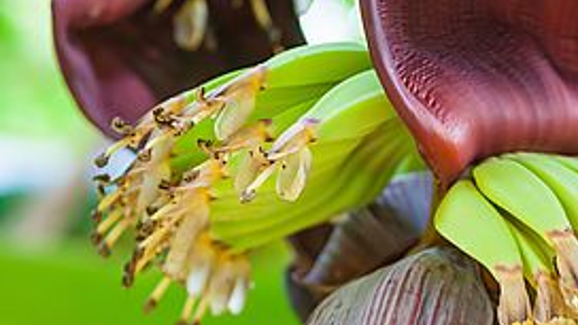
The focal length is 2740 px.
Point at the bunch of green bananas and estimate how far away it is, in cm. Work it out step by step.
Position in the image: (249, 170)
Endpoints: (105, 251), (381, 90)
Size in the image = √((381 - 105)² + (251 - 90)²) = 320 px
True size ≈ 12.1 cm
Distance from the camera = focal length × true size / size in the image = 2740 × 12.1 / 320 = 103.6 cm
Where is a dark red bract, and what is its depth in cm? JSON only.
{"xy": [521, 3], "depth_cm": 104.2}
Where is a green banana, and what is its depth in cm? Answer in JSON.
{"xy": [496, 258], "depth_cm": 97.8}
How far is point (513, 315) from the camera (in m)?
0.970
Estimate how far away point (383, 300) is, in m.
0.991
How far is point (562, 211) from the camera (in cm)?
98.7
